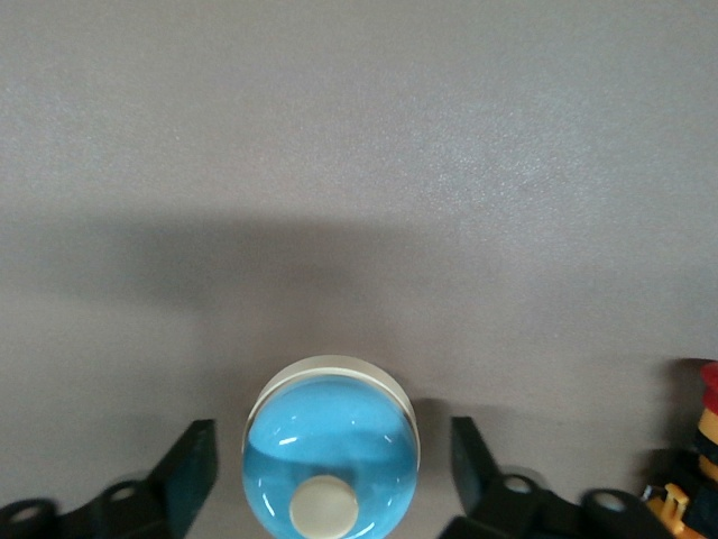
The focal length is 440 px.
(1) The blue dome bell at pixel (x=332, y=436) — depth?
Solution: 5 in
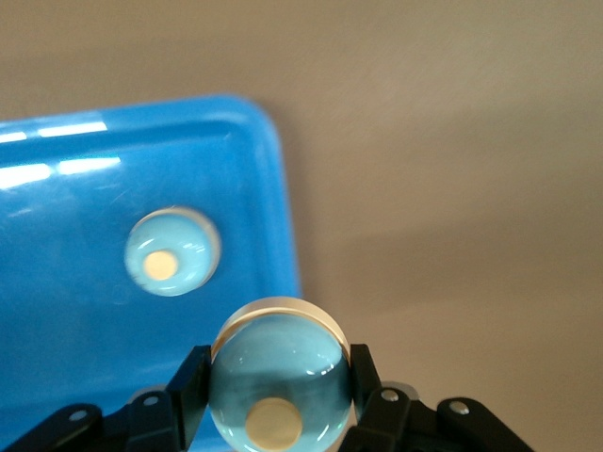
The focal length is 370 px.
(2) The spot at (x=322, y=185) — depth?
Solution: 11 in
